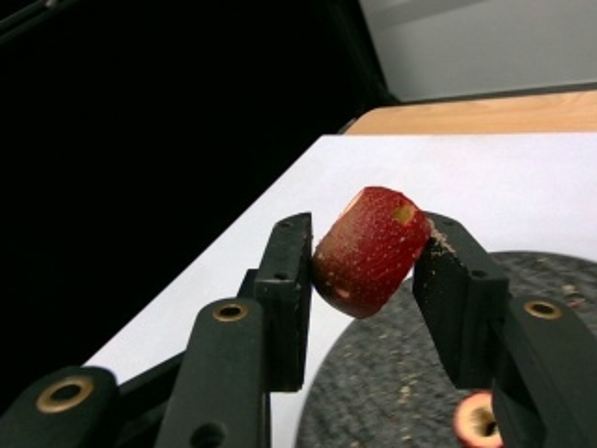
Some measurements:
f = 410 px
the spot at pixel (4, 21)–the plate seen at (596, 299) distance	83 centimetres
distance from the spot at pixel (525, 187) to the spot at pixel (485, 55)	110 centimetres
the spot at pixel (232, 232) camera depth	53 centimetres
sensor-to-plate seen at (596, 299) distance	19 centimetres
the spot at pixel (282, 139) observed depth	94 centimetres
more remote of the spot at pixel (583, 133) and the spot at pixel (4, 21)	the spot at pixel (4, 21)
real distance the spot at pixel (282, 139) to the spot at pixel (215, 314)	89 centimetres
